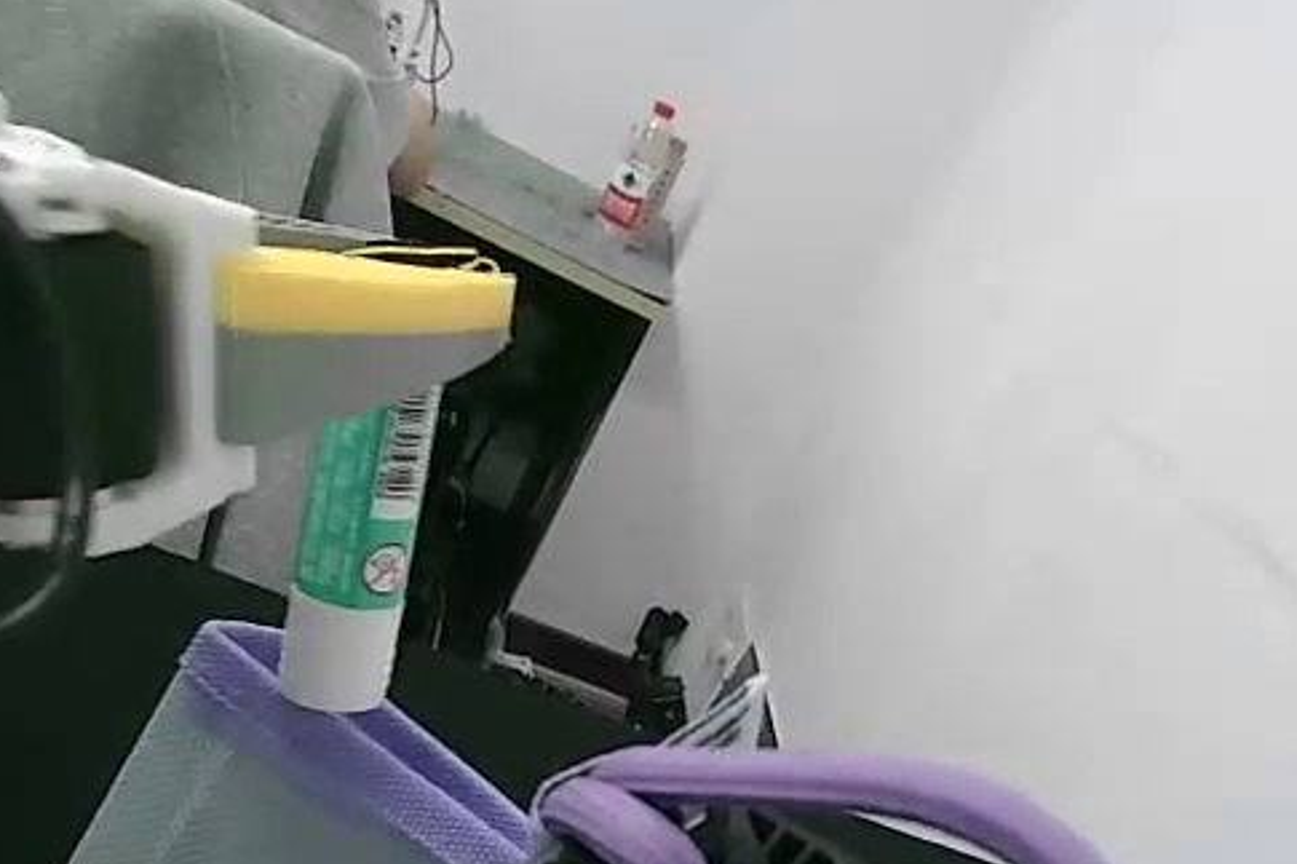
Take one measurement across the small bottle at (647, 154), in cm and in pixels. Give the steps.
True size: about 18.4 cm
Opposite edges: (612, 225), (672, 105)
Apparent size = sqrt((672 - 612)^2 + (225 - 105)^2) = 134 px
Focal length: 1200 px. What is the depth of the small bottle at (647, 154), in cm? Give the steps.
Depth = focal length * true size / apparent size = 1200 * 18.4 / 134 = 164.8 cm
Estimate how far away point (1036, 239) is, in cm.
134.2
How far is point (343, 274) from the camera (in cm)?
17.2
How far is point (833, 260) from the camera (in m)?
1.786
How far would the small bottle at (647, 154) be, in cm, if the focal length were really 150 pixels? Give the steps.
Depth = focal length * true size / apparent size = 150 * 18.4 / 134 = 20.6 cm
